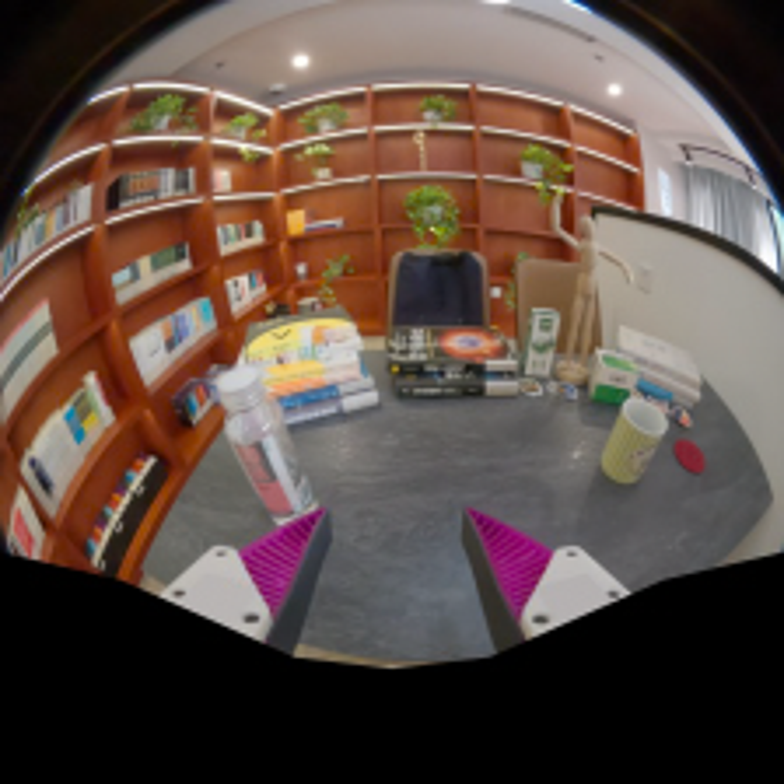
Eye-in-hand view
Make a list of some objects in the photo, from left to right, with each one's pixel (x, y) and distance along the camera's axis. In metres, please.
1. clear plastic bottle: [257, 432]; 0.234 m
2. green potted plant: [320, 155]; 1.862 m
3. green potted plant: [337, 267]; 2.402 m
4. book: [404, 386]; 0.531 m
5. book: [411, 348]; 0.589 m
6. green potted plant: [432, 211]; 1.969 m
7. green and white box: [544, 323]; 0.494 m
8. green potted plant: [544, 166]; 1.582 m
9. wooden mannequin figure: [582, 309]; 0.478 m
10. green and white box: [614, 376]; 0.435 m
11. yellow patterned cup: [638, 428]; 0.274 m

